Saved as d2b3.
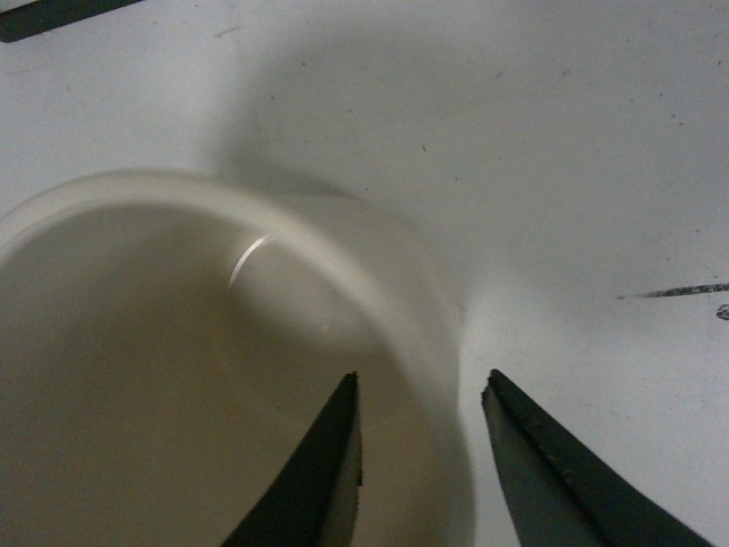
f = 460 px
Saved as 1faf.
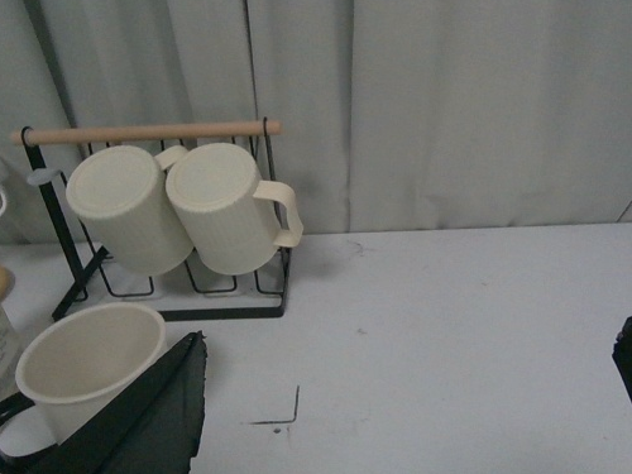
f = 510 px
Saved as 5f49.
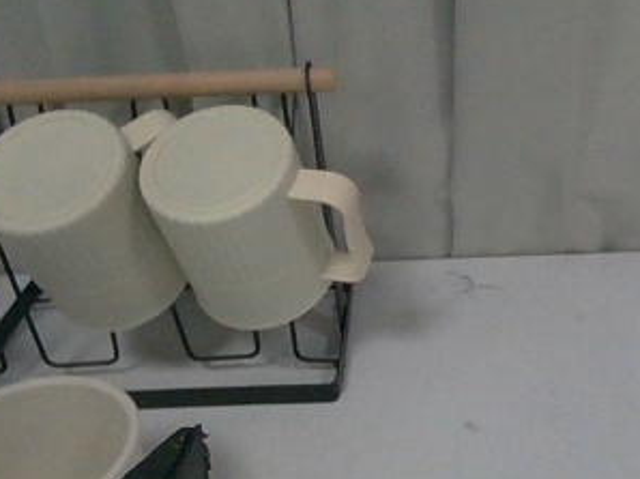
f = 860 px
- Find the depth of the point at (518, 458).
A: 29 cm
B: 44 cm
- B: 44 cm
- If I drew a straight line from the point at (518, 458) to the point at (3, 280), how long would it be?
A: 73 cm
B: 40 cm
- B: 40 cm
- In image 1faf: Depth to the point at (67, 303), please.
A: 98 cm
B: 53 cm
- B: 53 cm
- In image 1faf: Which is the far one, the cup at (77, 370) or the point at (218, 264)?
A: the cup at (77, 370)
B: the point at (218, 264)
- B: the point at (218, 264)
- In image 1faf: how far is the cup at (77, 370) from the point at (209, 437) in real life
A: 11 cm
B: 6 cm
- A: 11 cm
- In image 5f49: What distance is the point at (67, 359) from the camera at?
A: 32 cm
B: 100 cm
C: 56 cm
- C: 56 cm
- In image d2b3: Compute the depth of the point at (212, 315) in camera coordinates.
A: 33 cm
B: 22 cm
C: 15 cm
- C: 15 cm
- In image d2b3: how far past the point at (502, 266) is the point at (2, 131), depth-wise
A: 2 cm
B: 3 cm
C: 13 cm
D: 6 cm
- B: 3 cm
